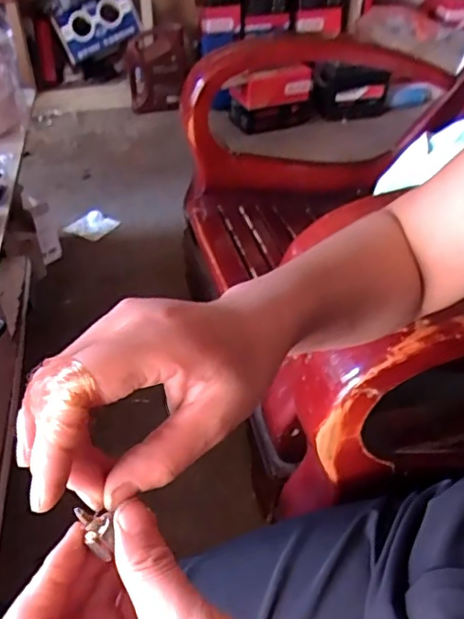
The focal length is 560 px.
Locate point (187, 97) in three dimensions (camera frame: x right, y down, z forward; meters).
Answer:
(-0.092, -0.416, 1.166)

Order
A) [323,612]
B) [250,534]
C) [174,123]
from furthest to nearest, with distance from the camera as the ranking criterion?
[174,123] > [250,534] > [323,612]

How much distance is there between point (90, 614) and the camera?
214mm

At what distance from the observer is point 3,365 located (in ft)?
3.45

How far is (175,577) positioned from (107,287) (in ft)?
4.45

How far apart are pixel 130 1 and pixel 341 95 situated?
935 mm

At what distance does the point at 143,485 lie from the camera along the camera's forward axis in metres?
0.22

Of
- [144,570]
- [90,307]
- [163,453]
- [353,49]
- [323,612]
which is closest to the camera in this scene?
[144,570]

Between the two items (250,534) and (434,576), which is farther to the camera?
(250,534)

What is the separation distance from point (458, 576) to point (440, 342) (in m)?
0.20

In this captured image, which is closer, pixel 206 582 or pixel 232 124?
pixel 206 582

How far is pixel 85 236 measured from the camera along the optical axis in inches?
64.13

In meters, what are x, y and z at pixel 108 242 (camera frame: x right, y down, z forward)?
(-0.361, -0.189, 1.630)

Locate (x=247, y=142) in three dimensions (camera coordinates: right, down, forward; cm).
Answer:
(5.2, -63.5, 226.7)

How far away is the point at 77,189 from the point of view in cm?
178.1

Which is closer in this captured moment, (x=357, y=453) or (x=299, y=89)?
(x=357, y=453)

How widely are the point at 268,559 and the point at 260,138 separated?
2.00 m

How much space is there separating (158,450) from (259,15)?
2.62 meters

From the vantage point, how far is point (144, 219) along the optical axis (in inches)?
68.46

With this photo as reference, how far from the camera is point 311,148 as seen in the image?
235.8 cm

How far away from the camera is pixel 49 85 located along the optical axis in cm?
219.5

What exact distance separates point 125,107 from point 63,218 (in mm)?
988

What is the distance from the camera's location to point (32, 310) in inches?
51.96
